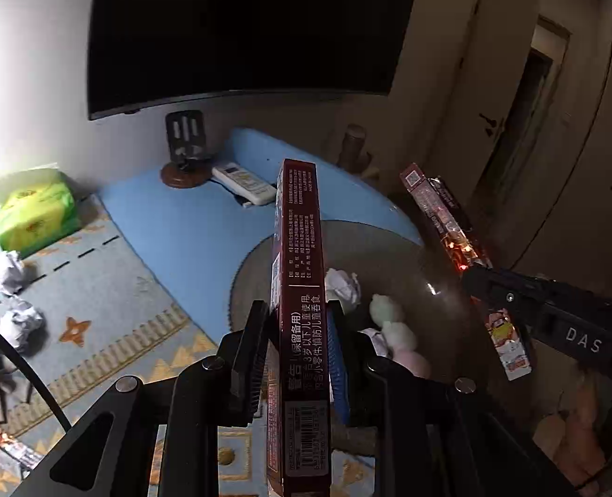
1. Camera distance of pixel 525,250?
The camera is 1706 mm from pixel 525,250.
2. Next, the distance between pixel 479,155 and pixel 338,474.
1835 mm or so.
3. Range to pixel 338,474?
That's 190 mm.
4. Measure pixel 124,391 to pixel 512,294, straight line.
Just about 169 mm.
